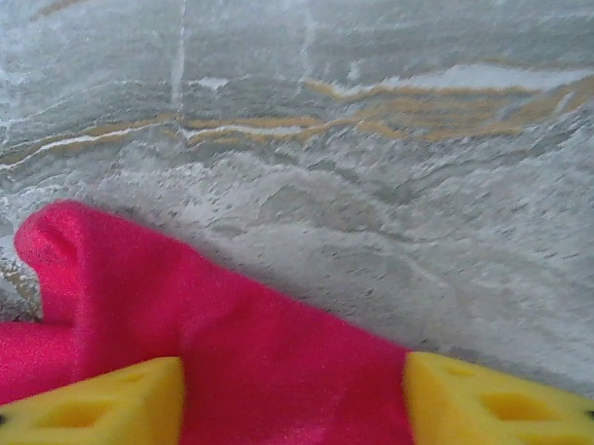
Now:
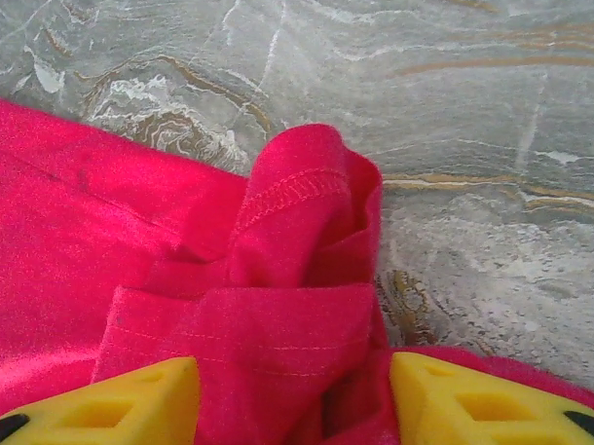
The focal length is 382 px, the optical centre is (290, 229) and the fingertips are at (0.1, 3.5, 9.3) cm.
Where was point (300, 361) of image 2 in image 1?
out of view
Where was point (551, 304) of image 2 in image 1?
[226, 244]
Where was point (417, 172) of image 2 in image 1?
[81, 127]
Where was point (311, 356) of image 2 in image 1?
out of view
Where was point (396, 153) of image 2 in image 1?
[57, 109]
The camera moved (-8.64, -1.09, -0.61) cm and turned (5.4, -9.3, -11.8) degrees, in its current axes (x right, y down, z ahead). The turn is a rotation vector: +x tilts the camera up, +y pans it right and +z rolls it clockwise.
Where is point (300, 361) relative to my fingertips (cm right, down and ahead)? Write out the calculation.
In image 1: out of view, so can't triangulate
Depth by eye ≈ 10.6 cm
Right of the camera = (x - centre x) · depth / focal length = (300 - 290) · 10.6 / 382 = 0.3 cm
Down from the camera = (y - centre y) · depth / focal length = (361 - 229) · 10.6 / 382 = 3.7 cm
From the fingertips = (right, down, depth) - fingertips = (0.3, 3.7, 10.6) - (0.1, 3.5, 9.3) = (0.2, 0.2, 1.3) cm
Is that point where the fingertips would close? maybe
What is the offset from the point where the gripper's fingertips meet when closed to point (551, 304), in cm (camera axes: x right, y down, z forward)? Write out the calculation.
In image 1: (226, 244)
Lens distortion: small
With the camera's turn undone = (226, 244) rotated by (-5.4, 9.3, 11.8) degrees = (283, 273)
Parallax in x = 283 - 551 = -268 px
Pixels from centre = 283 - 290 = -7 px
Depth = (focal length · move right - pixels from centre · move ahead) / parallax = (382 · (-8.64) - (-7) · (-0.61)) / (-268) = (-3300.48 - 4.27) / (-268) = -3304.75 / (-268) = 12.3 cm
Right of the camera = (x - centre x) · depth / focal length = (551 - 290) · 12.3 / 382 = 8.4 cm
Down from the camera = (y - centre y) · depth / focal length = (304 - 229) · 12.3 / 382 = 2.4 cm
From the fingertips = (right, down, depth) - fingertips = (8.4, 2.4, 12.3) - (0.1, 3.5, 9.3) = (8.3, -1.1, 3.0) cm
Is that point where the fingertips would close? no
